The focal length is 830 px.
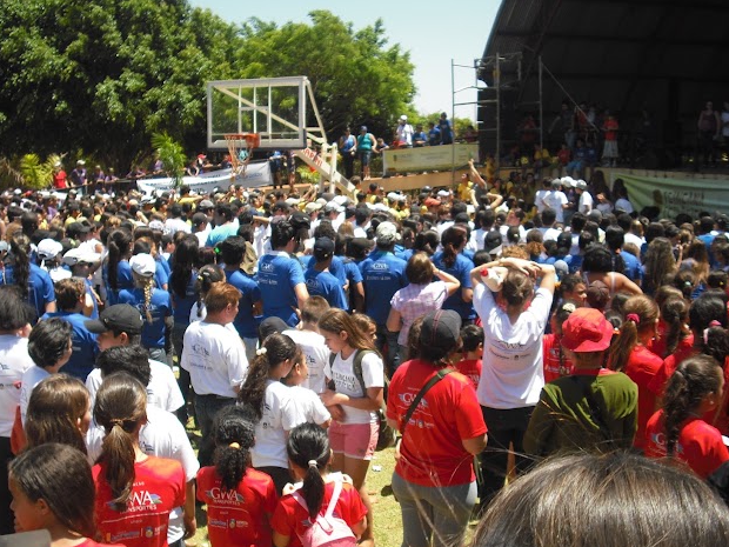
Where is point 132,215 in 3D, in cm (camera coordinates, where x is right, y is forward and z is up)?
(-361, 1295, 90)

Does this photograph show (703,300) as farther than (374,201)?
No

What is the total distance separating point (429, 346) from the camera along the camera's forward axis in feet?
13.5

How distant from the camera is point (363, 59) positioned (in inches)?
1543

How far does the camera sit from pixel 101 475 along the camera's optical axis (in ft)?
11.5

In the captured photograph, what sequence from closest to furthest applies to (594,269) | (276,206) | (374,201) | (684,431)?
(684,431), (594,269), (276,206), (374,201)

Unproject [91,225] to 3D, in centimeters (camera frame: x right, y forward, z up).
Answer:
(-342, 1042, 60)

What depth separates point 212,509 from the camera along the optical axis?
4.08 metres

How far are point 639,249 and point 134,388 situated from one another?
6032 mm

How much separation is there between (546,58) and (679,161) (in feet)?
13.9

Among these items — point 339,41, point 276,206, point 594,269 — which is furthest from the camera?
point 339,41

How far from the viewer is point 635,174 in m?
17.6

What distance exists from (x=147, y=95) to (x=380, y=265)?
2142 cm

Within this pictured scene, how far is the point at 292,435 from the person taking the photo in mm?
3997

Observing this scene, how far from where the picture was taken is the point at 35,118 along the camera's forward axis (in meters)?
27.1

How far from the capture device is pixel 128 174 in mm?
29320

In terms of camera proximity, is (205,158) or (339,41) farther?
(339,41)

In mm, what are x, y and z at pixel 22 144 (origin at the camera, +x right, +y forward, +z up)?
(-11296, 27542, 4276)

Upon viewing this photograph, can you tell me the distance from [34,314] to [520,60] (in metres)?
17.8

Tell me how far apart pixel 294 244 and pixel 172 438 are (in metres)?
3.76

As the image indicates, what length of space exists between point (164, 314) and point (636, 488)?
20.9ft

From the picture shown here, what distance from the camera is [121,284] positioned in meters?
7.62

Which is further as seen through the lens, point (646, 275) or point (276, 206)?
point (276, 206)
